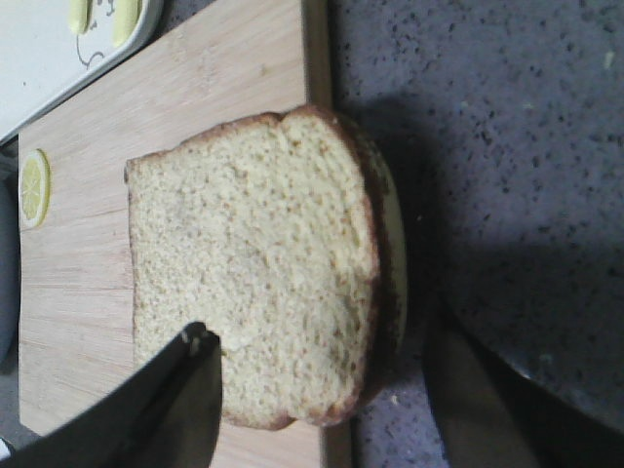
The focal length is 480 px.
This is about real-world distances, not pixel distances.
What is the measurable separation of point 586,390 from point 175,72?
0.217 m

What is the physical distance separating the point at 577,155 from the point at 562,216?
0.057ft

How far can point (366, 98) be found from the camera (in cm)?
18.3

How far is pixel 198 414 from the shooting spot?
0.098 m

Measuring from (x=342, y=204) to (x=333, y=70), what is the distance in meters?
0.074

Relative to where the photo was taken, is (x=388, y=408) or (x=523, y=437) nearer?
(x=523, y=437)

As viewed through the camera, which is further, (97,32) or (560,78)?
(97,32)

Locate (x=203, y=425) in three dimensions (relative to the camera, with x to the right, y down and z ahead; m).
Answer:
(-0.022, 0.042, 0.101)

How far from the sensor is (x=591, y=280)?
131mm

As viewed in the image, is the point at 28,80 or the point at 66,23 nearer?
the point at 66,23

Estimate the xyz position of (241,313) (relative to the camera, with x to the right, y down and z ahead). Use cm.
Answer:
(-2.5, 3.3, 17.6)

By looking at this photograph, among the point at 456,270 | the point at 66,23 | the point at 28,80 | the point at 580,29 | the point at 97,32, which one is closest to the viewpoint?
the point at 580,29

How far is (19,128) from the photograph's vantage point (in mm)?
411

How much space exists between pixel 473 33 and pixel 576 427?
0.413ft

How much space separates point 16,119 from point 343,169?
41.9 centimetres

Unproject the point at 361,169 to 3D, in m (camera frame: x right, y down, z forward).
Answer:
(0.015, -0.016, 0.142)

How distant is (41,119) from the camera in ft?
1.188

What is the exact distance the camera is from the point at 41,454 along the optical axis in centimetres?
6.5

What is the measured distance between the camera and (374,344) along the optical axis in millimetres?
138

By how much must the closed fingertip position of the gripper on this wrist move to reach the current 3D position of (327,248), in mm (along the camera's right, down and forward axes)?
(3, -24, 32)

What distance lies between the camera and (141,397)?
80 mm

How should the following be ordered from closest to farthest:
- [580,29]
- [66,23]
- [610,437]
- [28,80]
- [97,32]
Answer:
[610,437] < [580,29] < [97,32] < [66,23] < [28,80]

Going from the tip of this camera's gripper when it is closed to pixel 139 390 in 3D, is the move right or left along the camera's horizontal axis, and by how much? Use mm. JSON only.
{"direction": "left", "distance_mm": 32}

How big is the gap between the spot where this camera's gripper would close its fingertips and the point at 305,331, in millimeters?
38

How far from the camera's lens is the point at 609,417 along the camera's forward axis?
0.127 m

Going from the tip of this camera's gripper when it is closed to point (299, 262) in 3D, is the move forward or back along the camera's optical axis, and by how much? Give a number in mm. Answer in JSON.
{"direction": "forward", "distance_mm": 40}

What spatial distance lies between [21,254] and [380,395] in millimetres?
334
